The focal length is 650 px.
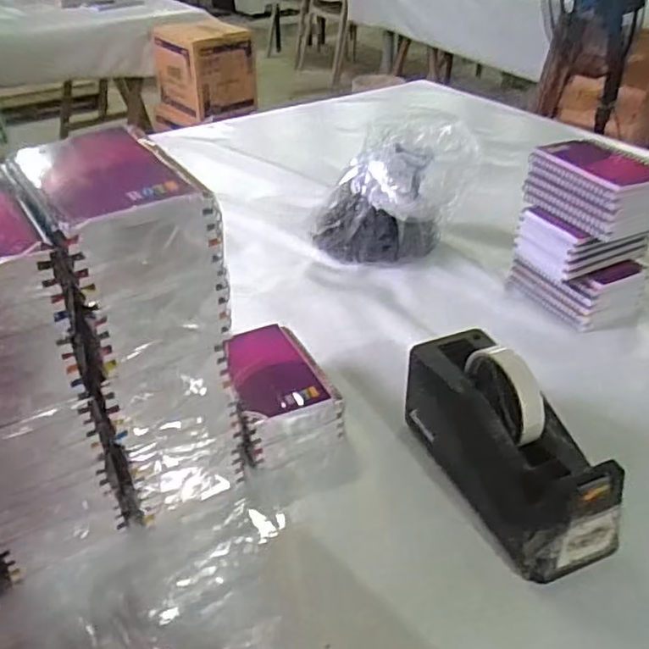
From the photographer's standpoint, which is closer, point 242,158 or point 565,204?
point 565,204

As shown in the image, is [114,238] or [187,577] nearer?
[114,238]

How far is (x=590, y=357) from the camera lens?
699mm

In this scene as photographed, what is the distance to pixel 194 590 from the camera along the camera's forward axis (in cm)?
48.3

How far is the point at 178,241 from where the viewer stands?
1.283 ft

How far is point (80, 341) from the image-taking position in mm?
390

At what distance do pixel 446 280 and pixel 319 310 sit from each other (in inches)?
6.89

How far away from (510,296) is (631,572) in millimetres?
389

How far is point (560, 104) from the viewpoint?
100.21 inches

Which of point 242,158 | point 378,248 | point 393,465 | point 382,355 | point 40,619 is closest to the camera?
point 40,619

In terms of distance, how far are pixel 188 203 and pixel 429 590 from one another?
0.32 meters

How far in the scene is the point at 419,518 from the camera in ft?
1.73

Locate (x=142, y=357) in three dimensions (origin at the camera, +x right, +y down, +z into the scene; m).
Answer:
(-0.119, 0.021, 0.424)

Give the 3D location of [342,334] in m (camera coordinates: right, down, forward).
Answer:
(0.021, 0.011, 0.730)

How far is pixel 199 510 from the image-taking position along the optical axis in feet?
1.75

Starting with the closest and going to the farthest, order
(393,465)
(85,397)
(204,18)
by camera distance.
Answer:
(85,397), (393,465), (204,18)

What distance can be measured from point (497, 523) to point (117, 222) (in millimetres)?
356

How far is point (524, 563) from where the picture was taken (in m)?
0.48

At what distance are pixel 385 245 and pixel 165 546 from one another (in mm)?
473

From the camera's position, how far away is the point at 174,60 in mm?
2312

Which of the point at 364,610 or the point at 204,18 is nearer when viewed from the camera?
the point at 364,610

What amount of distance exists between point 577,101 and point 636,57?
0.28m

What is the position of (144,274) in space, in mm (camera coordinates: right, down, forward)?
(-109, -30, 392)
